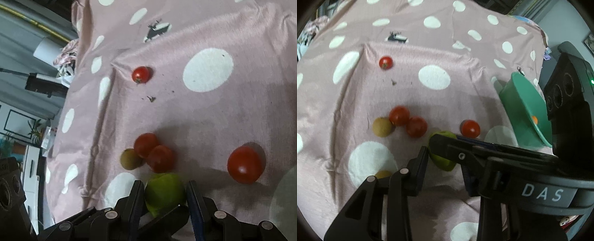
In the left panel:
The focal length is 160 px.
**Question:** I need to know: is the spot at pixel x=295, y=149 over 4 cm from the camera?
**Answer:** Yes

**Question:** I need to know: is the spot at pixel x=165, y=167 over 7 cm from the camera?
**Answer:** Yes

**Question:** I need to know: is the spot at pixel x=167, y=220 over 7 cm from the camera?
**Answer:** Yes

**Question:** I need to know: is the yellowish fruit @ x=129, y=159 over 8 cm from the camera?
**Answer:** Yes

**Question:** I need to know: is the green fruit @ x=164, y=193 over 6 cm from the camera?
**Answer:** Yes

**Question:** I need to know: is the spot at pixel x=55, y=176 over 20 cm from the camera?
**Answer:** Yes

